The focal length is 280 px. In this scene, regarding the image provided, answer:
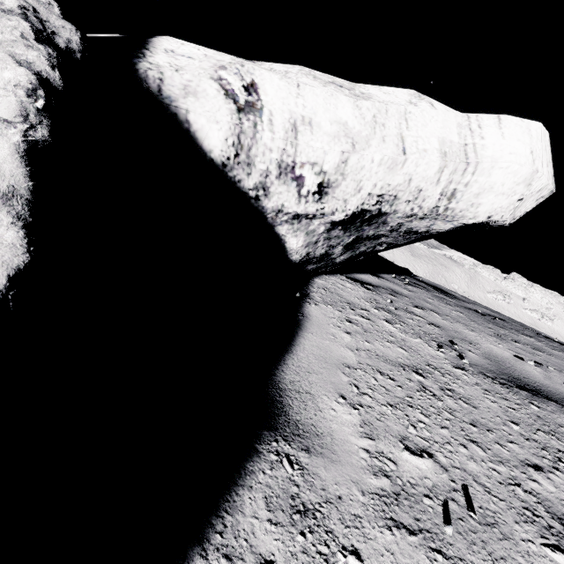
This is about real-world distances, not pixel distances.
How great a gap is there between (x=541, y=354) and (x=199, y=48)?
5037 millimetres

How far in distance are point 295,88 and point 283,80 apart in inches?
4.7

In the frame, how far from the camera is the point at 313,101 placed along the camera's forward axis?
2410 millimetres

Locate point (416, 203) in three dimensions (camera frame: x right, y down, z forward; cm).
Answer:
(134, -79, 281)

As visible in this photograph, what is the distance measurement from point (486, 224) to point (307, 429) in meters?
2.98

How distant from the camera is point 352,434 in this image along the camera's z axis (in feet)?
4.79

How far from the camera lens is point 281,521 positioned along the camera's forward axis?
3.38 ft

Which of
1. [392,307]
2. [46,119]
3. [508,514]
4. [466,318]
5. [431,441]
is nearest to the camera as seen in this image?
[46,119]

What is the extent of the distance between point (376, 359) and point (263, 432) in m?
1.23

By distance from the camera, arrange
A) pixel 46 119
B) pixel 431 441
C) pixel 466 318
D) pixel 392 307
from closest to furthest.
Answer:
pixel 46 119
pixel 431 441
pixel 392 307
pixel 466 318

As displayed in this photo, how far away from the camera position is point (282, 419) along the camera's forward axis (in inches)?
57.6

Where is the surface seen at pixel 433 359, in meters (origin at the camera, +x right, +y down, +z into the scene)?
(1.35, 0.69, 2.51)

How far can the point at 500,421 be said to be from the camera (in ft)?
6.31

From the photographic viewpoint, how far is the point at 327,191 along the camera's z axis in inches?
101

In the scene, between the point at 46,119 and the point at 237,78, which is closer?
the point at 46,119

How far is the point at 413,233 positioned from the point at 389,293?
1.11 m

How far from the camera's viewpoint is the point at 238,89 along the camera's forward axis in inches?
86.0

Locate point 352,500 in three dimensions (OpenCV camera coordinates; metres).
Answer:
(0.29, 0.89, 1.15)

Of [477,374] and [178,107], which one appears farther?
[477,374]

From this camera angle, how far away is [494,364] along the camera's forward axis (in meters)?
2.79

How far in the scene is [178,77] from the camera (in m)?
1.99

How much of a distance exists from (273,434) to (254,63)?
10.2 feet

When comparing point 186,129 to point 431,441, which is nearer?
point 431,441
